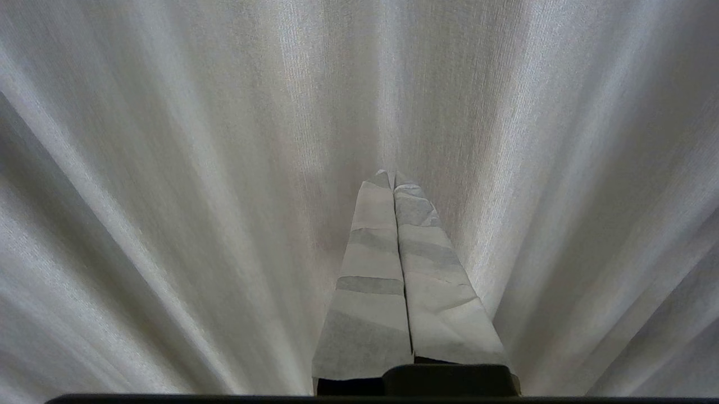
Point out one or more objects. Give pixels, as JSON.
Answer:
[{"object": "curtains", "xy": [168, 169]}]

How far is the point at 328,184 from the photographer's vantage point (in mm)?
270

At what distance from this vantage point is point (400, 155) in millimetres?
253
